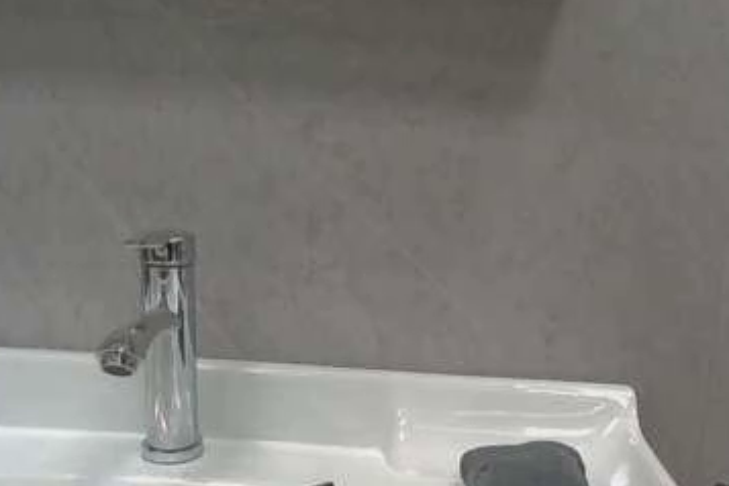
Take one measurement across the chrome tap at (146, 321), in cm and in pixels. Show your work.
Actual size ~ 19.0 cm
Edge pixels: (143, 236), (152, 460)
Size in the image = sqrt((152 - 143)**2 + (460 - 236)**2) = 224 px
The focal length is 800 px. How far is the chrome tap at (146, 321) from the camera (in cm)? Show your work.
Depth = focal length * actual size / size in the image = 800 * 19.0 / 224 = 67.9 cm
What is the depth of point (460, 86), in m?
0.701
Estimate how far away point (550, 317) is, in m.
0.741
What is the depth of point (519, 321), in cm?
74.0
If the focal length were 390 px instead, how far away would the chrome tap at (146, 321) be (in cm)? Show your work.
Depth = focal length * actual size / size in the image = 390 * 19.0 / 224 = 33.1 cm
